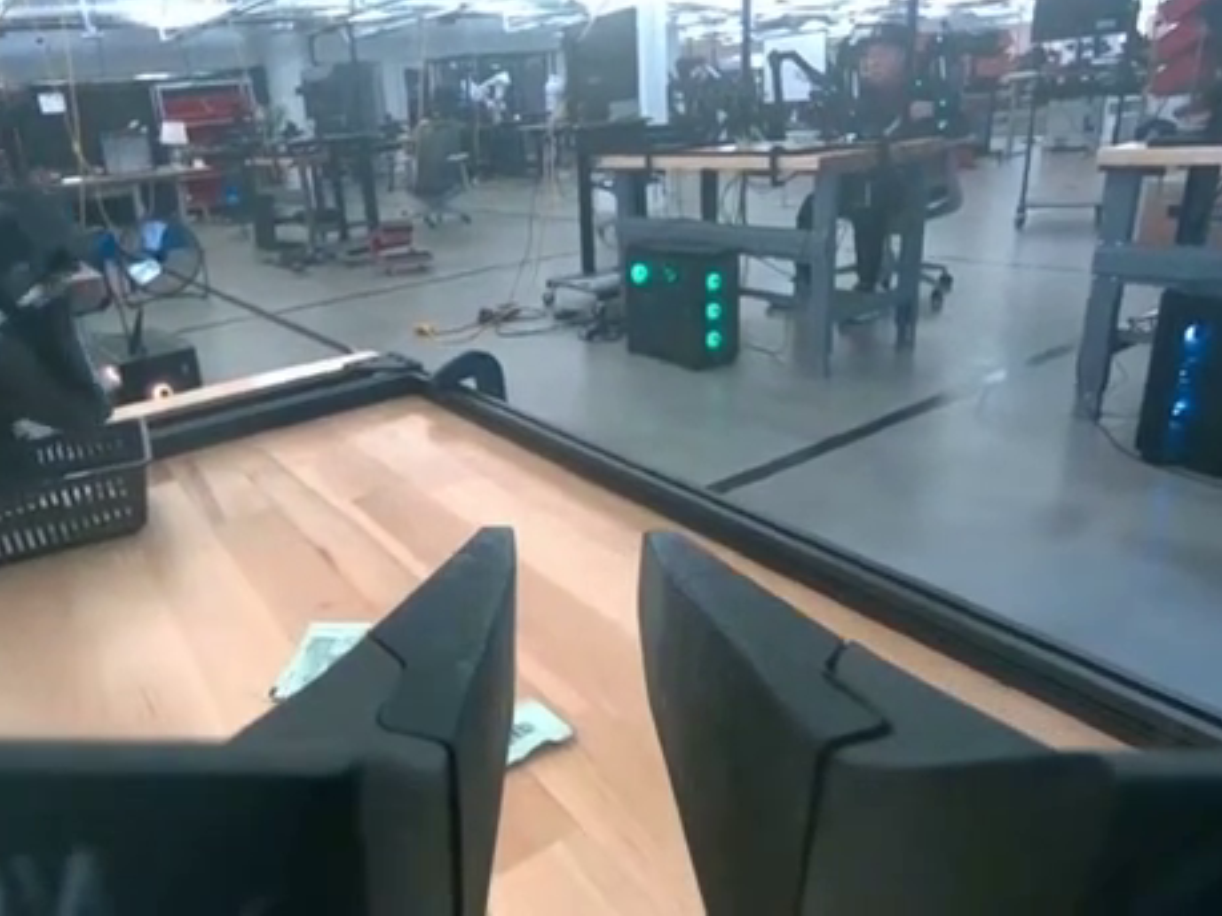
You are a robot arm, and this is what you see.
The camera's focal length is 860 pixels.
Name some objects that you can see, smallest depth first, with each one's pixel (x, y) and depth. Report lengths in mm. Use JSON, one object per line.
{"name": "black computer tower", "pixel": [680, 304], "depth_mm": 3531}
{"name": "black monitor", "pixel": [600, 54], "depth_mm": 3650}
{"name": "office chair", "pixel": [437, 179], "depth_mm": 4903}

